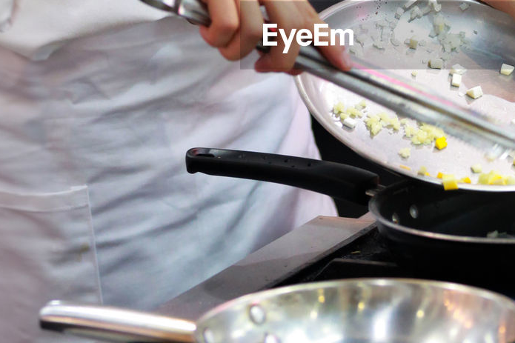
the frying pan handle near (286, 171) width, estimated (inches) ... 0.9
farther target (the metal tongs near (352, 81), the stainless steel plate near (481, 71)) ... stainless steel plate
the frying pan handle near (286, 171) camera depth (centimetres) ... 113.5
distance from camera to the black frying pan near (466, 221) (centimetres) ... 113.5
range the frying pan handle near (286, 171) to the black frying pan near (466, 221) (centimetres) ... 16.1
